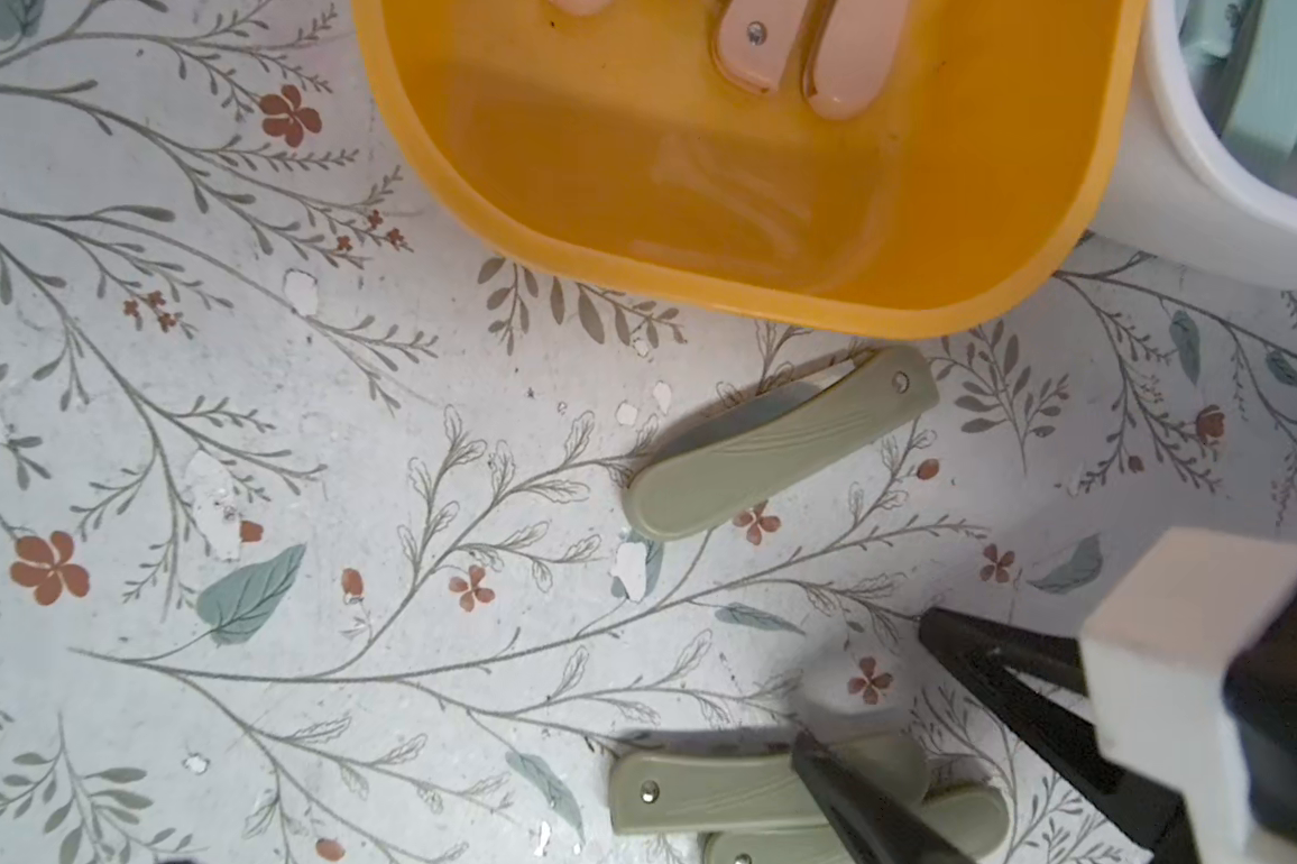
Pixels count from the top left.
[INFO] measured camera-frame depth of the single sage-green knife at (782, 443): 22 cm
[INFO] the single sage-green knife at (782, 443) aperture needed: 3 cm
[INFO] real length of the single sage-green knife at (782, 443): 10 cm
